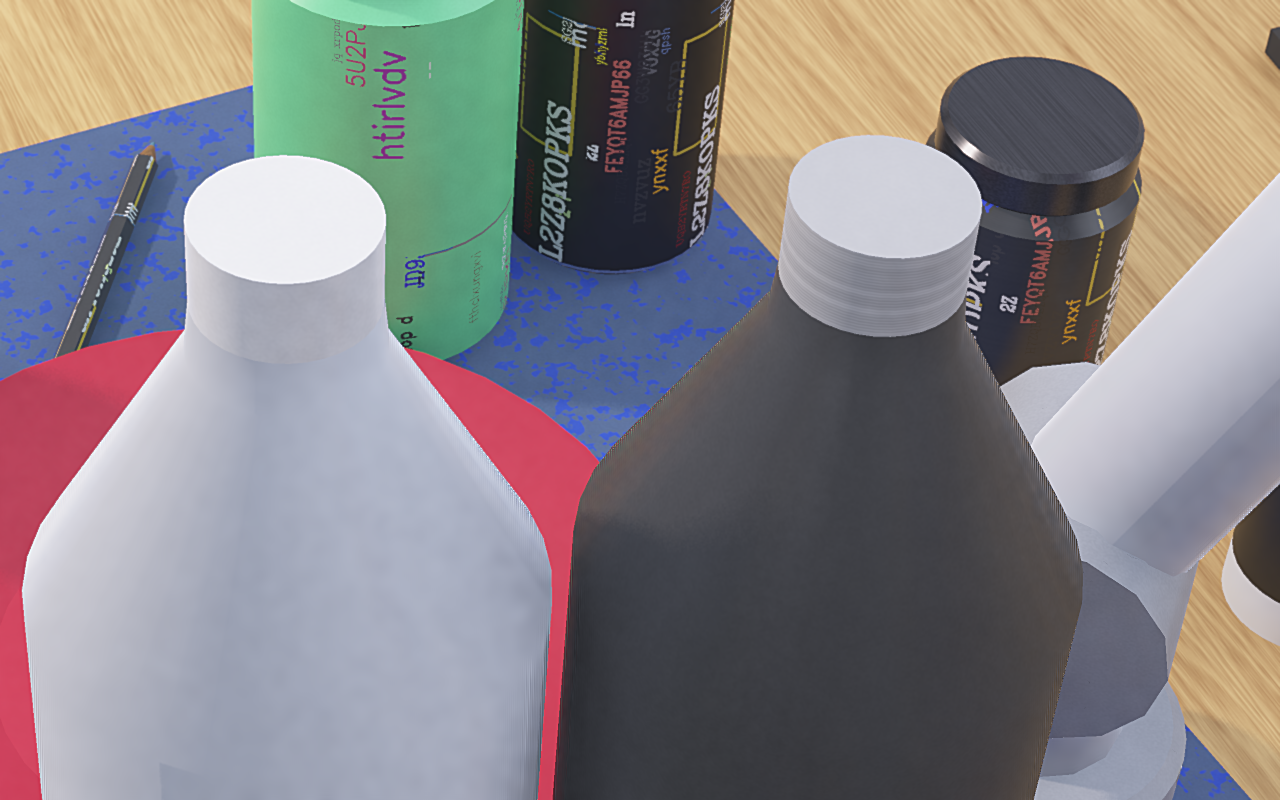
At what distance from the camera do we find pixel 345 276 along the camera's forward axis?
0.45 metres

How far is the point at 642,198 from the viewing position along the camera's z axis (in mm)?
907

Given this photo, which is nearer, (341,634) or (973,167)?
(341,634)

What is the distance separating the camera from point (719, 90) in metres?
0.90

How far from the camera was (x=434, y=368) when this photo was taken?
86.5cm

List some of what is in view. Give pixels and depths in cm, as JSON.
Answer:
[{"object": "pencil", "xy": [109, 253], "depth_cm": 91.0}]

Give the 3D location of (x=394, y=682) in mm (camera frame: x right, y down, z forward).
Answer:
(-39, 44, 479)

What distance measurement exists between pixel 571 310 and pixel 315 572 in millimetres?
452

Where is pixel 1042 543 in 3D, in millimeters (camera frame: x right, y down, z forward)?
(67, 24, 505)

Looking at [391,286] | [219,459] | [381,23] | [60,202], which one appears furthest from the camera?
[60,202]

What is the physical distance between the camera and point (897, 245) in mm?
461

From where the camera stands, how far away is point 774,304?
48.1cm

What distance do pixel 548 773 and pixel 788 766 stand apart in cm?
27.6

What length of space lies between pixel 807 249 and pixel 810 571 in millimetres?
54

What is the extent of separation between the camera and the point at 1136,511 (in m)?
0.68

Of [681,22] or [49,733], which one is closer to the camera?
[49,733]

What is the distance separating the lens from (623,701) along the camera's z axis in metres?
0.51

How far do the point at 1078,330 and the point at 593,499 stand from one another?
1.228ft
